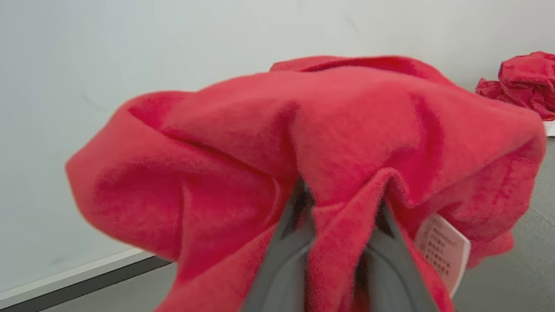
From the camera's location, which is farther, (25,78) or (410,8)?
(410,8)

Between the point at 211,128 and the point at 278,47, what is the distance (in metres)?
0.531

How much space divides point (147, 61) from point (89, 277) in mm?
406

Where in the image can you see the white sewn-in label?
[441, 249]

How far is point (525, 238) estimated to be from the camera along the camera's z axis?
0.423m

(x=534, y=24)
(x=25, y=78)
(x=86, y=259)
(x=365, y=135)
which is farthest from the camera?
(x=534, y=24)

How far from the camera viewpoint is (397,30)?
2.251 feet

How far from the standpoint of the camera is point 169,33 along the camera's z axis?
1.718 ft

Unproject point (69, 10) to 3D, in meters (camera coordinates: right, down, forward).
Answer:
(-0.249, -0.176, 0.465)

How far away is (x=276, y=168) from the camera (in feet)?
0.328

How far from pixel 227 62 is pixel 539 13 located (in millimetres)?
816

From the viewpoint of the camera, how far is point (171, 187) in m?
0.109

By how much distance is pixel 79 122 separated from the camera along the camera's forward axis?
1.769 feet

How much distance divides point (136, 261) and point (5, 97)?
36.0 centimetres

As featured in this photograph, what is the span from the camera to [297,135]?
0.091 m

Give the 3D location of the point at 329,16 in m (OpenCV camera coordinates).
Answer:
(0.089, -0.238, 0.611)

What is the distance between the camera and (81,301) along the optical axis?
2.321ft

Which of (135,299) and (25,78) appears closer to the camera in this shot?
(25,78)
